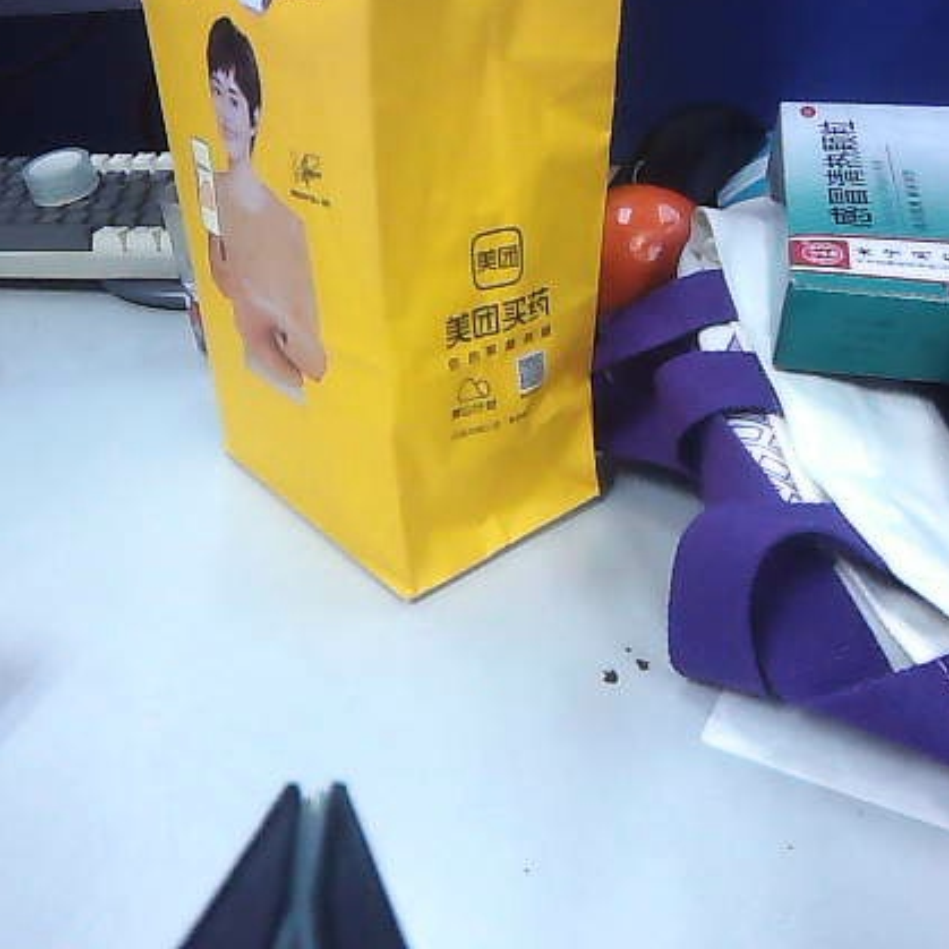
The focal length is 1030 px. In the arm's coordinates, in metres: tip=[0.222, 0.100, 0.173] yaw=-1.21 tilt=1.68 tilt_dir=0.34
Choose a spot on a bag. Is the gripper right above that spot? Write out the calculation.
Bag: pixel (386, 204)
Where the gripper would land: below the picture
Gap right in the picture ~ -0.002 m
Gap up in the picture ~ 0.230 m
Picture right, in the arm's axes = (cos(yaw), sin(yaw)) = (cos(-1.21), sin(-1.21)) = (0.353, -0.936)
Picture up, in the arm's axes = (-sin(yaw), cos(yaw)) = (0.936, 0.353)
Move = gap right * picture right + gap up * picture up = -0.002 * (0.353, -0.936) + 0.230 * (0.936, 0.353) = (0.215, 0.083) m
Target = tip + move = (0.222, 0.100) + (0.215, 0.083) = (0.437, 0.183) m
Length of the move = sqrt(0.215**2 + 0.083**2) = 0.230 m
Lined up (within 0.02 m)? 0.230 >= 0.02, so no
